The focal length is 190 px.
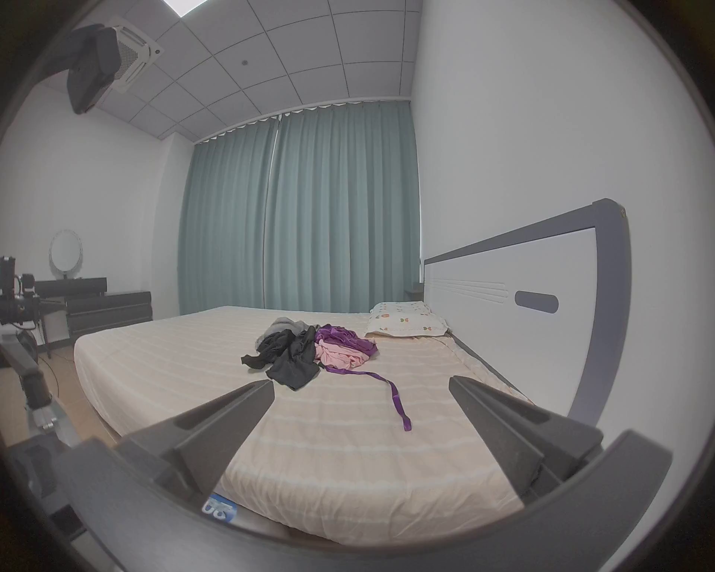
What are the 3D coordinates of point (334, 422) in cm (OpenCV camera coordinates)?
(-5.0, 30.2, 37.5)

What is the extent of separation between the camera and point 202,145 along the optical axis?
2.111 meters

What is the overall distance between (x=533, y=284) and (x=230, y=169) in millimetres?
3125

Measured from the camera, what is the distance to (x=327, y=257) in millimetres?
1980

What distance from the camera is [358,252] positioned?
194.4 cm

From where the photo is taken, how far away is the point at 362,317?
57.00 inches

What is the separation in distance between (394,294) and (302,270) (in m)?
1.007

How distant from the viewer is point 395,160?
1.832m

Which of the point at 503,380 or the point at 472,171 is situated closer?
the point at 503,380

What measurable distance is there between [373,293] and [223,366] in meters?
1.539

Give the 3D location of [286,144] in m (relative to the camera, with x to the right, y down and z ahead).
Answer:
(-0.854, -1.730, 1.952)

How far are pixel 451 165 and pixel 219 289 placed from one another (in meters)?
2.713

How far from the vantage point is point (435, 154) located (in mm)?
1185

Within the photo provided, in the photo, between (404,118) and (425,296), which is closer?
(425,296)

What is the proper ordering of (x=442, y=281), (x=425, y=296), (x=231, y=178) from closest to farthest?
(x=442, y=281) < (x=425, y=296) < (x=231, y=178)

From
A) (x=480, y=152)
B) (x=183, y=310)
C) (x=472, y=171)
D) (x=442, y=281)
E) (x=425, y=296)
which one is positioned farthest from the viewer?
(x=183, y=310)

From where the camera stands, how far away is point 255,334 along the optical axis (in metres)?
0.960

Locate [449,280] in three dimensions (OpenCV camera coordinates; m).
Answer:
(0.503, -0.029, 0.989)

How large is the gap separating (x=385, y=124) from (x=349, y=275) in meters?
1.798

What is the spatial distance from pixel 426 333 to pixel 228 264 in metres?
2.340

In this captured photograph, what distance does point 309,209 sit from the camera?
1968mm

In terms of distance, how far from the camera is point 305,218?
6.493ft

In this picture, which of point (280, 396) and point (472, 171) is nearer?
point (280, 396)
